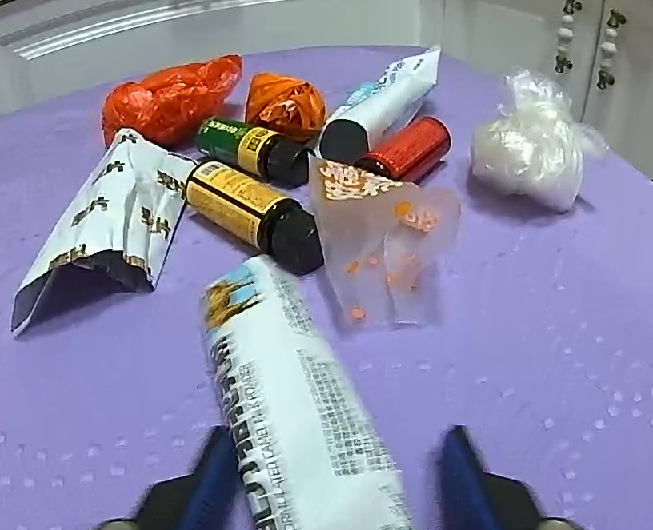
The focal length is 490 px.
Identify whichever of the red can at [411, 153] and pixel [364, 281] lies farther from the camera.
Answer: The red can at [411, 153] is more distant.
Identify whichever of the white patterned packet at [107, 225] and the white printed pouch at [307, 432] lies farther from the camera.
Answer: The white patterned packet is more distant.
Identify whichever of the white tube at [379, 105] and pixel [168, 243] lies farther from the camera.
Answer: The white tube at [379, 105] is more distant.
Identify whichever of pixel [84, 426] and pixel [342, 267] lies farther from the camera.
Answer: Pixel [342, 267] is more distant.
Identify whichever of pixel [284, 353] and pixel [169, 301] lies farther from the camera.
Answer: Pixel [169, 301] is more distant.
Would you say pixel [11, 490] lies more than 5 cm from where the camera is?
Answer: Yes.
Measure the white printed pouch at [307, 432] to pixel [84, 426], straight line. Roughly is fine.
Answer: They're about 7 cm apart.
